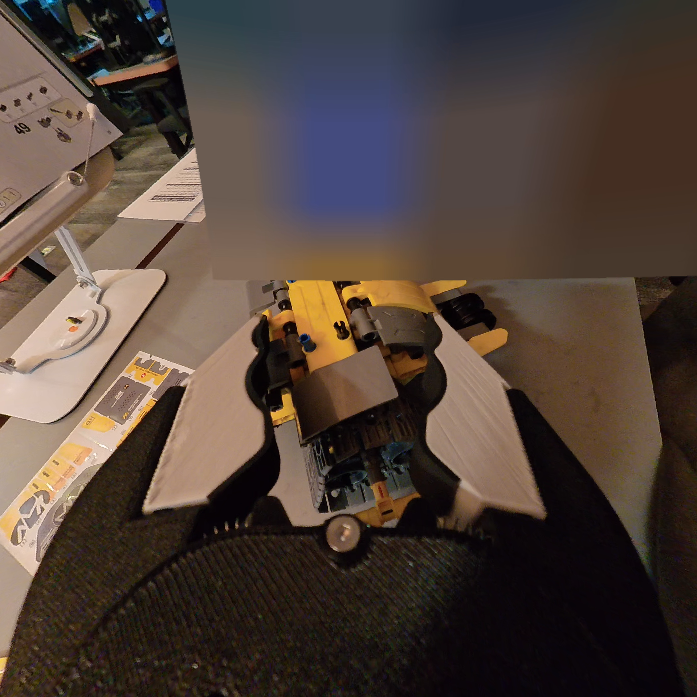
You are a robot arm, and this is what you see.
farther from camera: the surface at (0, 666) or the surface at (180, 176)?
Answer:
surface at (180, 176)
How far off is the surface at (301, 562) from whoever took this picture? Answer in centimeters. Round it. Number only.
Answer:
5
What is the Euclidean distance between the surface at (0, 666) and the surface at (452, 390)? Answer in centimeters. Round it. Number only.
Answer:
34
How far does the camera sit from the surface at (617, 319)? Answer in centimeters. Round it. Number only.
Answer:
24
